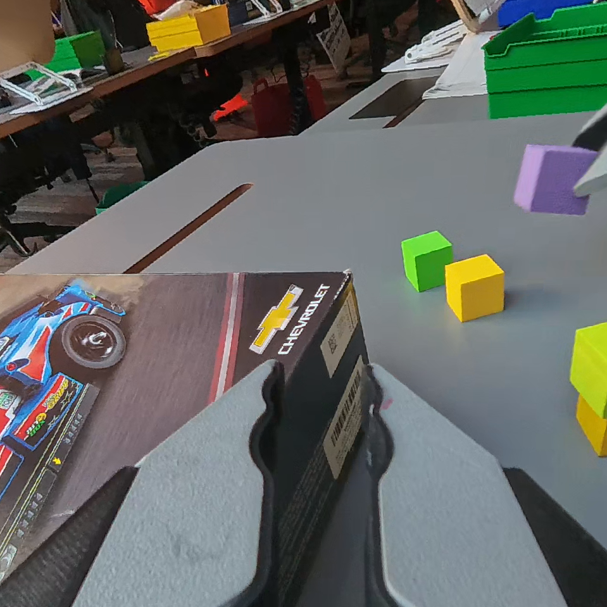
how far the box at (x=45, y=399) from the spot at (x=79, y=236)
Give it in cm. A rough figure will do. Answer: 42
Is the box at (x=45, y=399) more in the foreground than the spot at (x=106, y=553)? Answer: No
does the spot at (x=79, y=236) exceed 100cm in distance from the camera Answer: No
